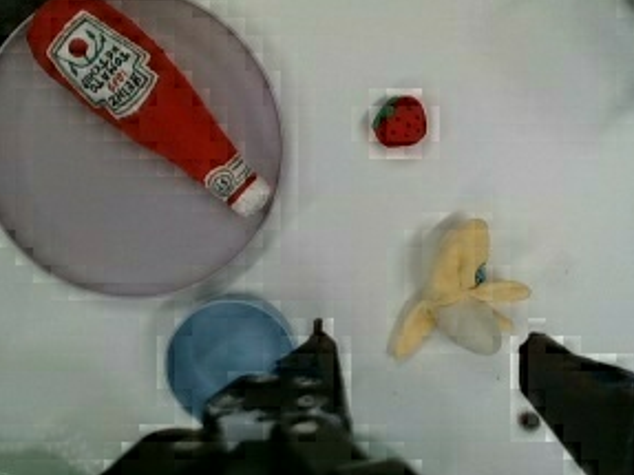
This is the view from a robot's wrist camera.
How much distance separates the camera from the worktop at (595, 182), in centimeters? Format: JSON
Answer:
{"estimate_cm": 58.5}
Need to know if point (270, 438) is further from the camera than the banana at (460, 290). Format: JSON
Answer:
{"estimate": false}
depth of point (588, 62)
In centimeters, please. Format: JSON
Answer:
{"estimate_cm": 58.9}
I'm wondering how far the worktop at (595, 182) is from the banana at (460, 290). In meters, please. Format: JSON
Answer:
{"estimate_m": 0.149}
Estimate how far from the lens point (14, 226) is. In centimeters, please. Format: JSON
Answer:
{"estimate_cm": 55.2}
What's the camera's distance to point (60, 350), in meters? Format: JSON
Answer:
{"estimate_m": 0.563}
